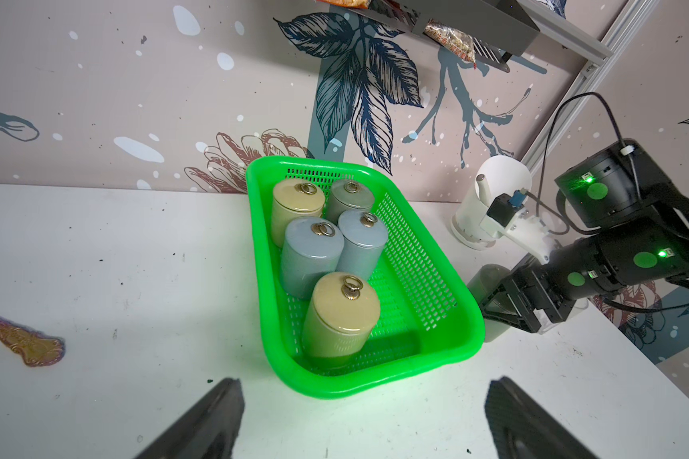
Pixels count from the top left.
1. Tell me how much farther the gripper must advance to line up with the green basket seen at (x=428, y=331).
23.0 cm.
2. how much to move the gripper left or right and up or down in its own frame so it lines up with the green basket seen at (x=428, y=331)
9.1 cm to the right, 20.7 cm down.
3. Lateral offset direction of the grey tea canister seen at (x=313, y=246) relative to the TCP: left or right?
Left.
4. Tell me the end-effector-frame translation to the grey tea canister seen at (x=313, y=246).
6.7 cm to the left, 7.9 cm down, 24.0 cm forward.
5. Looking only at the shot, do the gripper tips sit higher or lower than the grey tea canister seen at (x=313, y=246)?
Lower.
